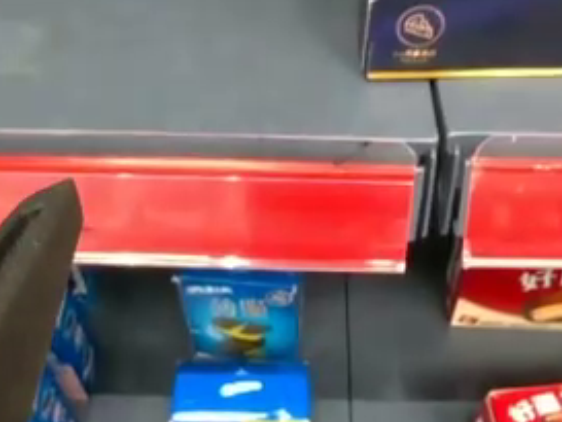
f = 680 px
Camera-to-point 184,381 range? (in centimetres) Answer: Roughly 47.9 cm
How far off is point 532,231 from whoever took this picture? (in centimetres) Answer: Roughly 23.7 cm
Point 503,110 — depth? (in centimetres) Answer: Roughly 23.7 cm
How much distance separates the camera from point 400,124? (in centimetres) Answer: Roughly 23.5 cm
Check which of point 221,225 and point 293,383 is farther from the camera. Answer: Point 293,383
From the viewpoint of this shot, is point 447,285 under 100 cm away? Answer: Yes
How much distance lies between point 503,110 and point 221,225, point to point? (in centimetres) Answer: Roughly 10.8 cm
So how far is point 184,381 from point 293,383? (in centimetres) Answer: Roughly 7.8 cm
